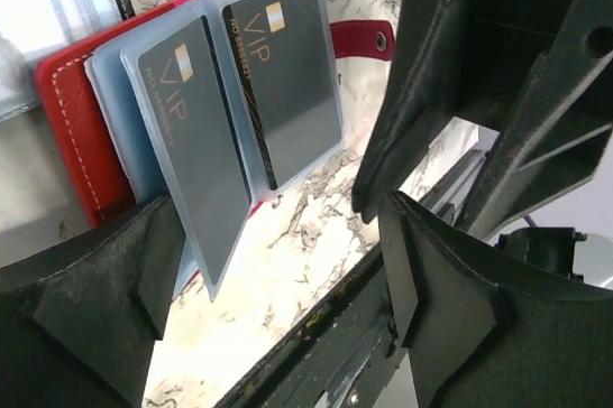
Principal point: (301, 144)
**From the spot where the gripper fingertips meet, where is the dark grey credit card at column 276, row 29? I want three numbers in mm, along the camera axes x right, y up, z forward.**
(-4, 67, 35)

